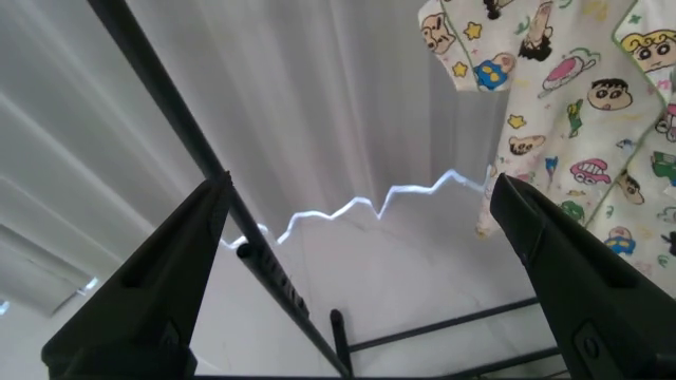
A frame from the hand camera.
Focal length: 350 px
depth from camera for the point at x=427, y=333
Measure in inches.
Roughly 40.2in.
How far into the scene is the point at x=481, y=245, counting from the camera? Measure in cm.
I'd say 117.5cm.
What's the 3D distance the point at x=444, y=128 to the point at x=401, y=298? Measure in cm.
Somewhere around 58.2cm.
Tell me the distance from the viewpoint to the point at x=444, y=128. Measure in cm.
About 115.8cm.
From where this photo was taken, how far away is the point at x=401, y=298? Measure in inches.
Close to 43.6in.
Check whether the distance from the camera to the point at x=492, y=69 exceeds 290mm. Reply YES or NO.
YES.
